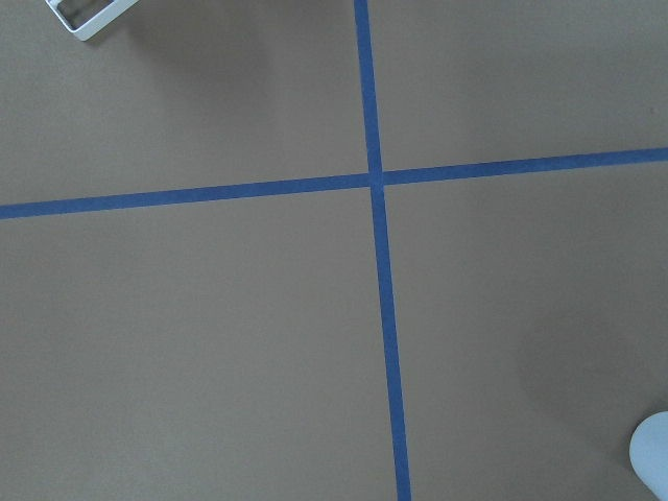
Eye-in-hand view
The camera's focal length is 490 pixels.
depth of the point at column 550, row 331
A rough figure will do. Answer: 0.35 m.
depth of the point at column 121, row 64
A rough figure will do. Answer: 0.35 m.
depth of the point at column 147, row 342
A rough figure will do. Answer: 0.35 m.
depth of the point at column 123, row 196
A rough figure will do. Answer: 0.35 m.
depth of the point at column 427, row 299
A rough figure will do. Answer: 0.35 m.
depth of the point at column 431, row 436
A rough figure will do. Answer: 0.35 m.
